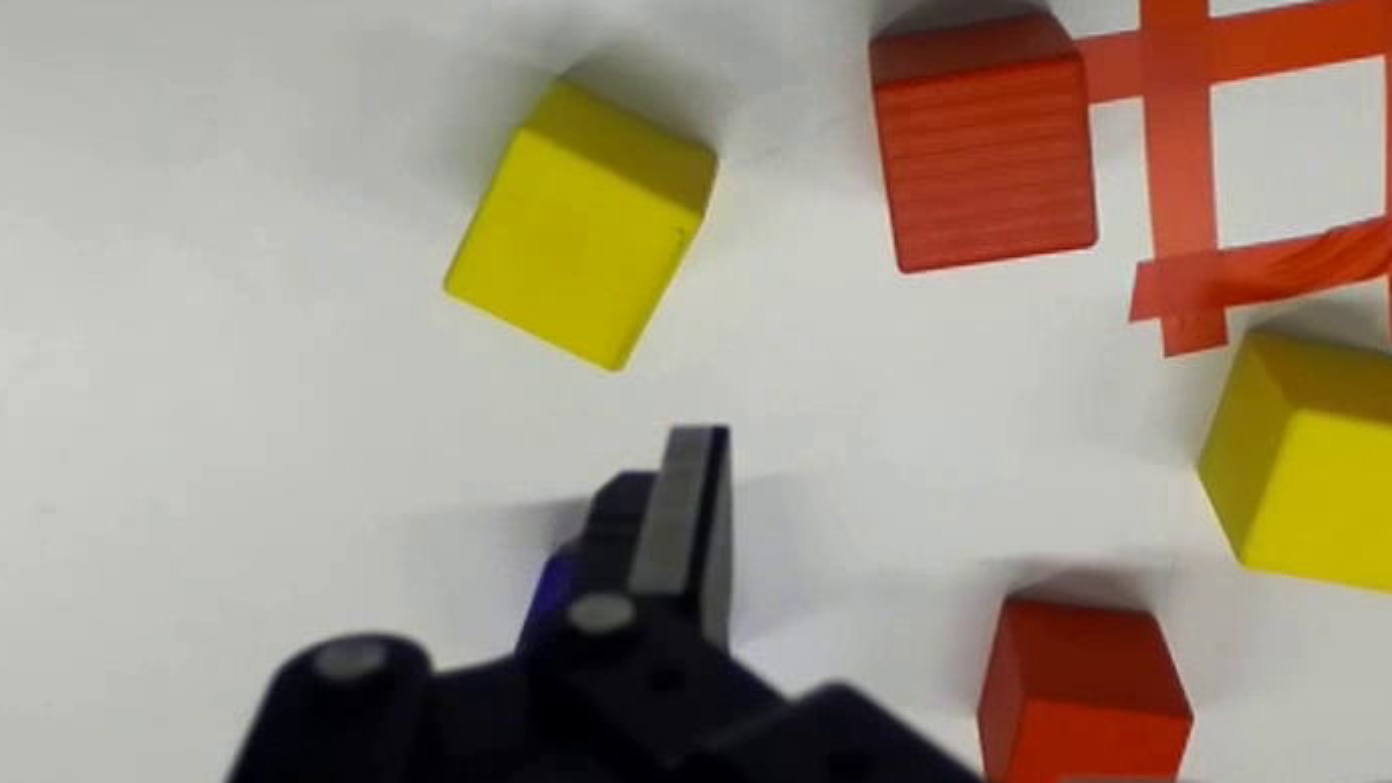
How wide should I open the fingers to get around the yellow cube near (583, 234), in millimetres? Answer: 49
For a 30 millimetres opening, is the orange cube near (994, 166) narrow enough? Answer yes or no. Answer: No
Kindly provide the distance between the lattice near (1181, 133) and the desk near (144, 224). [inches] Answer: 11
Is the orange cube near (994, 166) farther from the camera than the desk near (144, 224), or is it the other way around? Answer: desk
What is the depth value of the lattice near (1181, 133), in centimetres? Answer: 38
